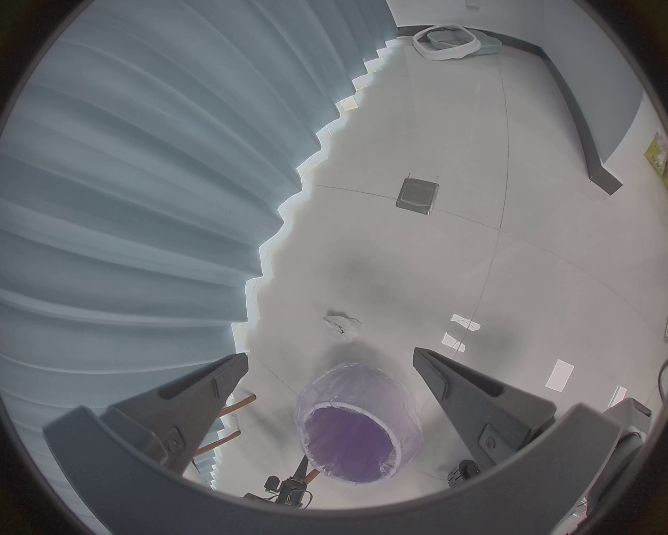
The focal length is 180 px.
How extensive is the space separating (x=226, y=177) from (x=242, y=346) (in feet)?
2.42

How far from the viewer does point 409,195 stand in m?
0.54

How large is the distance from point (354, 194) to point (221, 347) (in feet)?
2.81

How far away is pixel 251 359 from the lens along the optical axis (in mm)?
740

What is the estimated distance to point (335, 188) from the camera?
0.68 m

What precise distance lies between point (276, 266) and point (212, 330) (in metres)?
0.41

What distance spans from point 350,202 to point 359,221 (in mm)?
87

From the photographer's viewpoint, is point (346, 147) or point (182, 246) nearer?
point (182, 246)

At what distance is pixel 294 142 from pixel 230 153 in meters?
0.28

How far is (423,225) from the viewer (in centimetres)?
50.8

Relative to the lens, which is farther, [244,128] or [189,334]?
[189,334]

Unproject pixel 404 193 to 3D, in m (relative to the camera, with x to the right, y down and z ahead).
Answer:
(0.236, -0.245, 0.549)

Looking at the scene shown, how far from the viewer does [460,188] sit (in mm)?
466

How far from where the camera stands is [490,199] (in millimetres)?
418

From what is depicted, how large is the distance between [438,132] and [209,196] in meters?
0.82

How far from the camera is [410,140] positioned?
566mm

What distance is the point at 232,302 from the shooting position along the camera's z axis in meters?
0.69

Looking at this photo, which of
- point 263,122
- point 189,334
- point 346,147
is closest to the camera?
point 263,122

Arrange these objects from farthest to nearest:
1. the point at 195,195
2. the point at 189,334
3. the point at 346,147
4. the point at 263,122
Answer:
the point at 346,147
the point at 189,334
the point at 263,122
the point at 195,195

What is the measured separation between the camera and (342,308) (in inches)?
23.04

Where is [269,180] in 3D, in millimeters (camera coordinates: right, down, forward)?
(-242, -330, 621)

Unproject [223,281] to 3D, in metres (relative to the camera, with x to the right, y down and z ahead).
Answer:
(-0.449, 0.055, 0.666)

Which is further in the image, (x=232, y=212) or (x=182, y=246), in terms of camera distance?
(x=232, y=212)
